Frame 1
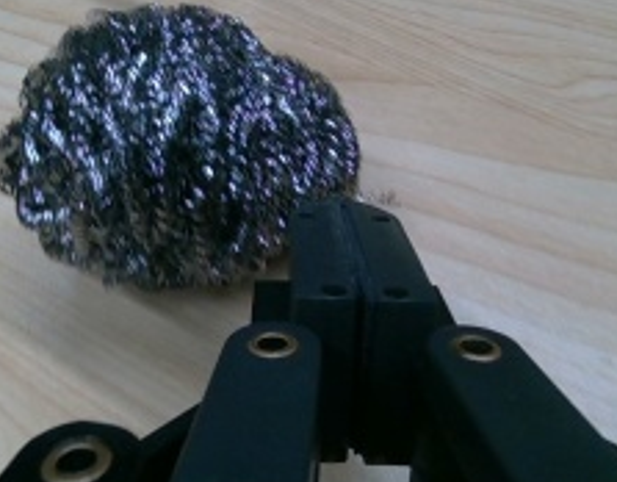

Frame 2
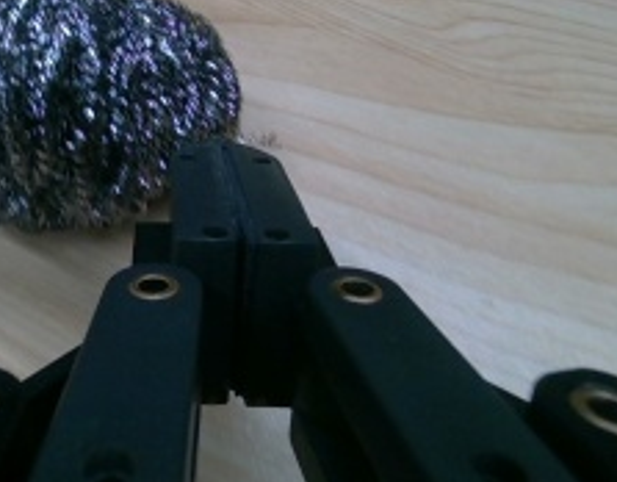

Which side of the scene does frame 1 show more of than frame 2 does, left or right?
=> Left
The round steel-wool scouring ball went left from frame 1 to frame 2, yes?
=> Yes
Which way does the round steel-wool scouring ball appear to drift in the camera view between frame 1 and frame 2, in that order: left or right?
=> Left
